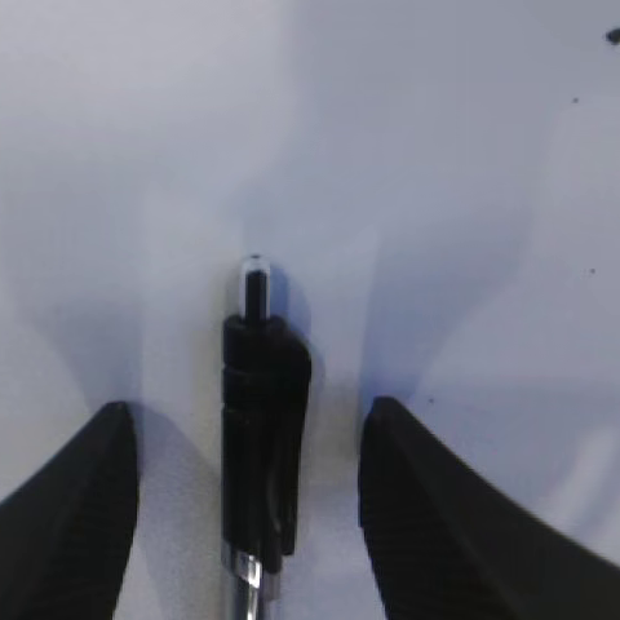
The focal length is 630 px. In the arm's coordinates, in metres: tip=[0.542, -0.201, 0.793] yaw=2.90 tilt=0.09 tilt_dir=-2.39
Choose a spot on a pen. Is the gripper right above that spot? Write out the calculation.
Pen: at (262, 426)
Spot straight below the gripper: (245, 418)
Error right in the picture ≈ 0.002 m
Error up in the picture ≈ 0.004 m
Picture right, in the arm's axes = (cos(yaw), sin(yaw)) = (cos(2.90), sin(2.90)) = (-0.971, 0.239)
Picture up, in the arm's axes = (-sin(yaw), cos(yaw)) = (-0.239, -0.971)
Move = error right × picture right + error up × picture up = 0.002 × (-0.971, 0.239) + 0.004 × (-0.239, -0.971) = (-0.003, -0.003) m
Goal = tip + move = (0.542, -0.201) + (-0.003, -0.003) = (0.539, -0.204) m
Distance to move = √((-0.003)² + (-0.003)²) = 0.004 m
Lined up (within 0.02 m)? 0.004 < 0.02, so yes
